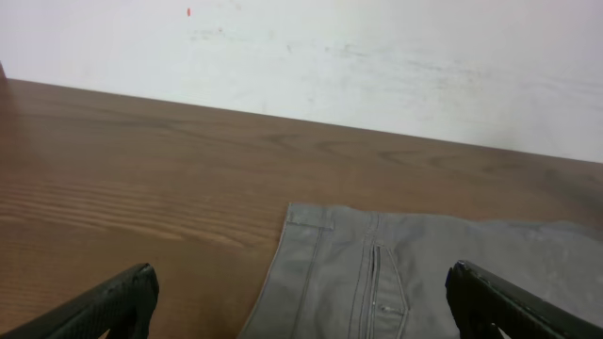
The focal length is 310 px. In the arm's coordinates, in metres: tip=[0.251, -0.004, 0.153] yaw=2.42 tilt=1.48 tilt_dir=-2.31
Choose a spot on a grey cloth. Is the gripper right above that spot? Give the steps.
Grey cloth: pixel (354, 287)
Spot straight below the gripper: below the picture
Offset right in the picture ≈ 0.078 m
Offset up in the picture ≈ 0.129 m
Picture right, in the arm's axes = (cos(yaw), sin(yaw)) = (cos(2.42), sin(2.42)) = (-0.751, 0.661)
Picture up, in the arm's axes = (-sin(yaw), cos(yaw)) = (-0.661, -0.751)
Move = offset right * picture right + offset up * picture up = 0.078 * (-0.751, 0.661) + 0.129 * (-0.661, -0.751) = (-0.144, -0.045) m
Goal = tip + move = (0.251, -0.004) + (-0.144, -0.045) = (0.107, -0.049) m
Distance to move = sqrt((-0.144)^2 + (-0.045)^2) = 0.151 m
Lined up (within 0.02 m)? 0.151 >= 0.02, so no
